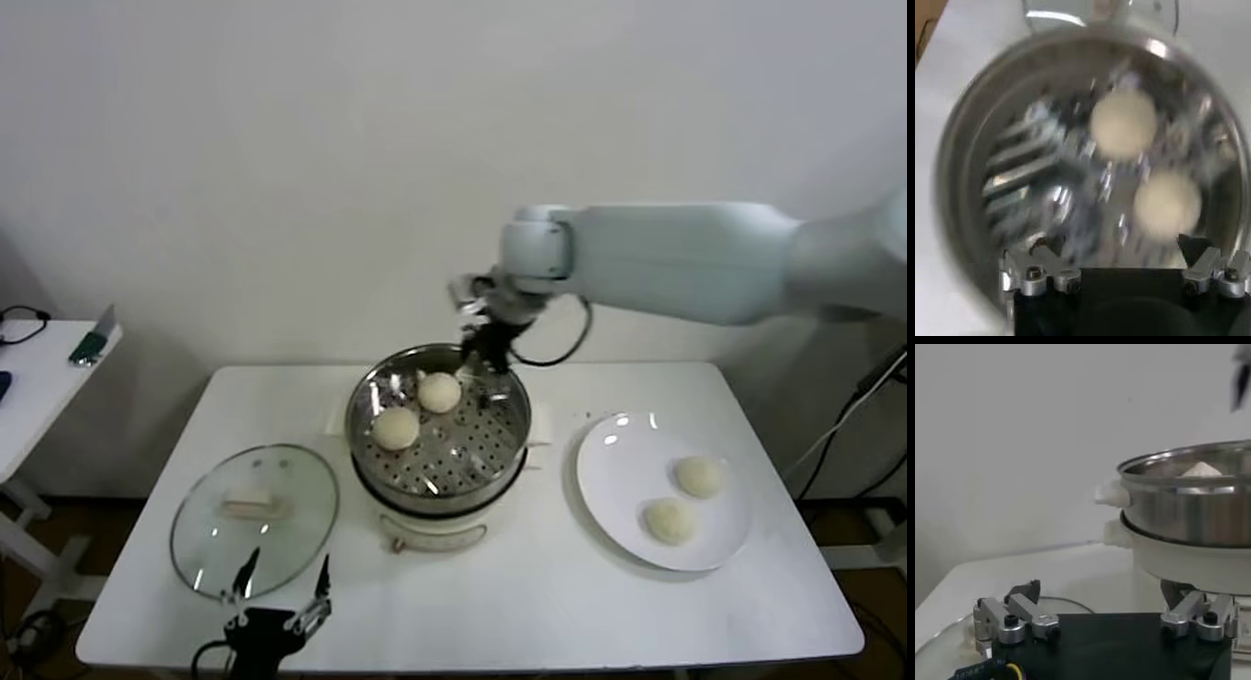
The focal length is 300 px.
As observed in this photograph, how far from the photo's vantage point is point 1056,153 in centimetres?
33.5

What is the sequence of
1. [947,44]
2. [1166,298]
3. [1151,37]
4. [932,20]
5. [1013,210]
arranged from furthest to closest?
[932,20] > [947,44] > [1013,210] > [1151,37] > [1166,298]

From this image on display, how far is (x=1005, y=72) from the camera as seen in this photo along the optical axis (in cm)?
29.0

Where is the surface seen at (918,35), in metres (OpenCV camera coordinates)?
(-0.613, -0.496, 1.167)

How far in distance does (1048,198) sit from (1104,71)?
16.1 centimetres

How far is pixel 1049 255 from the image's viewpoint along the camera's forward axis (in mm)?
172

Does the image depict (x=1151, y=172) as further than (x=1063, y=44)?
Yes

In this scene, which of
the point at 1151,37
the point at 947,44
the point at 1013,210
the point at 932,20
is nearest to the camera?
the point at 1151,37

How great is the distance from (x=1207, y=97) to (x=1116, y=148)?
0.11 metres

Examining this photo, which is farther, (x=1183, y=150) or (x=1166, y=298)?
(x=1183, y=150)

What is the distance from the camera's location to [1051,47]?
0.29m

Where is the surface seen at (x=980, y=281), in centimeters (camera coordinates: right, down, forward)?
(-8.2, 9.1, 24.7)

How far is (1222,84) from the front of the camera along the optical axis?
0.54 metres

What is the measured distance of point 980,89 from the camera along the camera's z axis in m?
0.27

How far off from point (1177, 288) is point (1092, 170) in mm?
204

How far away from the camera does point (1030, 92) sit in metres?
0.34

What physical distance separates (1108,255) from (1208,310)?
20.0 centimetres

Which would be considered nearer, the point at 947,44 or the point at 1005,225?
the point at 1005,225

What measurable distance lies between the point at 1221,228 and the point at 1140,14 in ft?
1.38

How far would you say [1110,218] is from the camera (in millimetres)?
331

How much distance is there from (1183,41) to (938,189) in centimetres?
49.2

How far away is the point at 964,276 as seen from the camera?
0.23 m

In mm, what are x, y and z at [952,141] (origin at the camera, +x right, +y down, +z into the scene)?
(-109, -22, 260)
